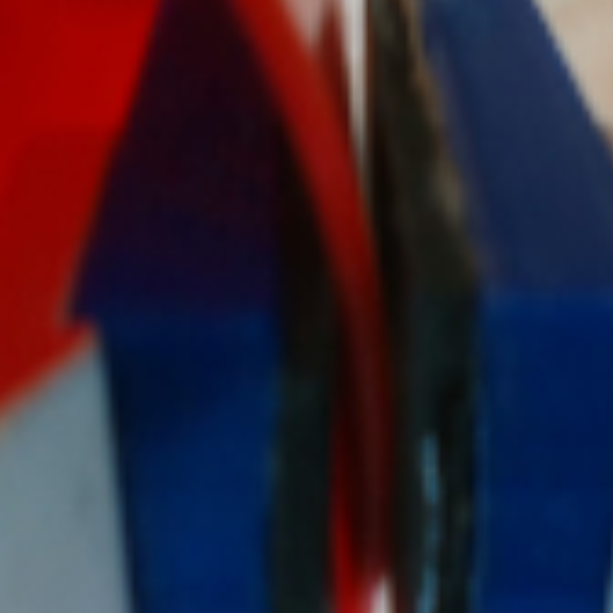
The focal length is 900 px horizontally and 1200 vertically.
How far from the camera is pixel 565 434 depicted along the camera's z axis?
0.06 meters

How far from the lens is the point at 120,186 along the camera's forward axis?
71 mm

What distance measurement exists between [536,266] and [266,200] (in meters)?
0.02

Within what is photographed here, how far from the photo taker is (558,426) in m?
0.06

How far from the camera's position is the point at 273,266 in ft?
0.21

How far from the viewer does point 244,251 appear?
65mm

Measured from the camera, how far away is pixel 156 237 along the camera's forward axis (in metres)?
0.07

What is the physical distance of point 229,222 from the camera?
0.222ft

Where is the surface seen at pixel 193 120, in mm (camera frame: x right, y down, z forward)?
(-10, -12, 79)

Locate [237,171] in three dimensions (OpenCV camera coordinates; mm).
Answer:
(-6, -8, 73)

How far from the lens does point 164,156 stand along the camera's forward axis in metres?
0.07

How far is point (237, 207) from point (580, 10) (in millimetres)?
86

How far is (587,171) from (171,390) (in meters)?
0.03

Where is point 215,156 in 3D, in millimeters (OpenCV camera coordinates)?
(-8, -9, 75)

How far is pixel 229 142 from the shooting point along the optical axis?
0.250 ft
